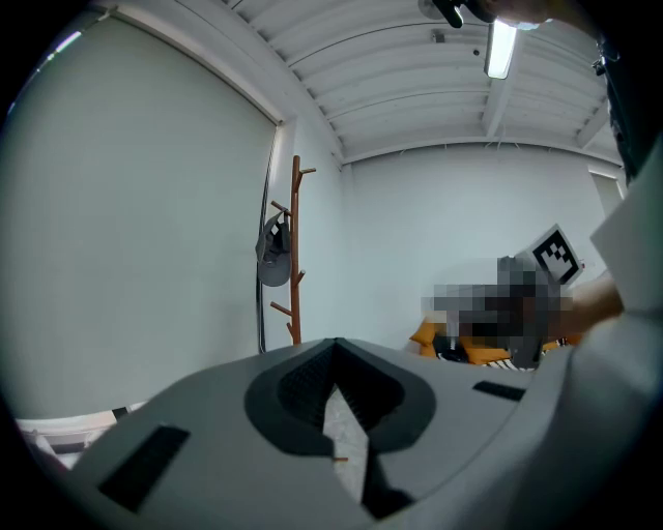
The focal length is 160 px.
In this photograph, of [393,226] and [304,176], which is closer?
[304,176]

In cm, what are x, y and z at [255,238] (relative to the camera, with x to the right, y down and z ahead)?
(-51.0, -17.8, 95.7)

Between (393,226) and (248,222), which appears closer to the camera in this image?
(248,222)

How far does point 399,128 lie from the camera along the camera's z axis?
4.400 ft

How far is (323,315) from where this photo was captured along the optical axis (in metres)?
1.26

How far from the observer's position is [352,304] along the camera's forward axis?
173.3 cm

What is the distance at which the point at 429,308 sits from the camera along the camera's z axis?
4.504ft

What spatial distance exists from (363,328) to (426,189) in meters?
1.69

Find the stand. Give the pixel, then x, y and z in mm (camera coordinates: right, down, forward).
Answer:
(294,255), at (-140, -39, 565)

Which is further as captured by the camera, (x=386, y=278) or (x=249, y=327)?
(x=386, y=278)

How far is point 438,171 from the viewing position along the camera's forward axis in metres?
1.39

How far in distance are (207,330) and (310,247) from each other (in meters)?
0.83

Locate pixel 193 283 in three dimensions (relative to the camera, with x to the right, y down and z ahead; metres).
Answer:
(-0.670, 0.084, 0.600)

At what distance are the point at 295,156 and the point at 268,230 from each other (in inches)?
14.87

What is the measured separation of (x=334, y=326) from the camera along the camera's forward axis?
1424 mm

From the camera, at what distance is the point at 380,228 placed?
165.8 centimetres

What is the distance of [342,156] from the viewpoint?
1.70 meters

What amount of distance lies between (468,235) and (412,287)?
0.79m
